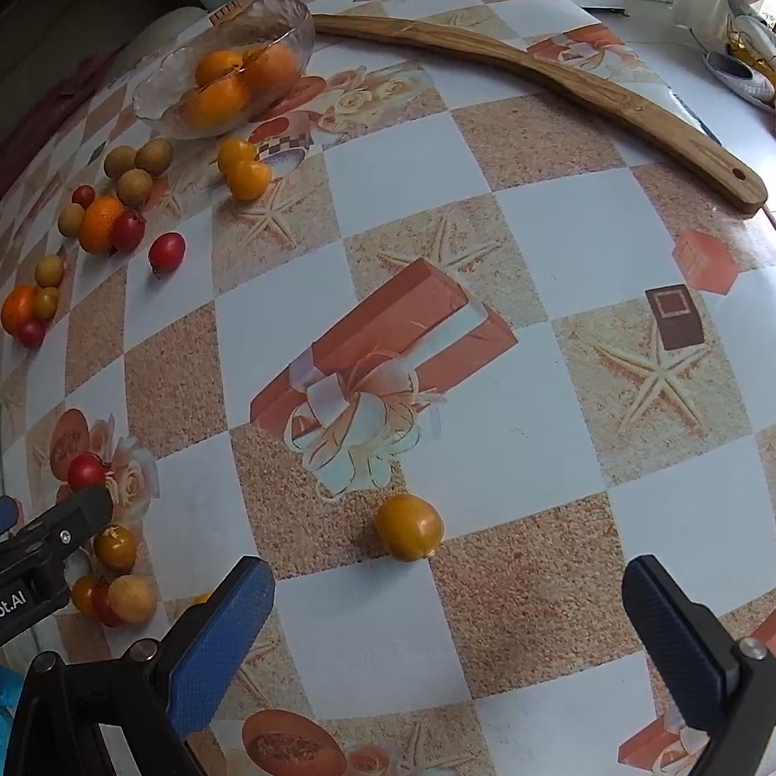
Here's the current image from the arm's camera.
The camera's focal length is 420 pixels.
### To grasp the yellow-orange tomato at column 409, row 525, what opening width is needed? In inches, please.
Approximately 0.8 inches.

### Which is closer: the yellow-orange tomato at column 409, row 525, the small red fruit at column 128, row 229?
The yellow-orange tomato.

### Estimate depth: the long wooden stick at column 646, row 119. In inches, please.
Approximately 5.3 inches.

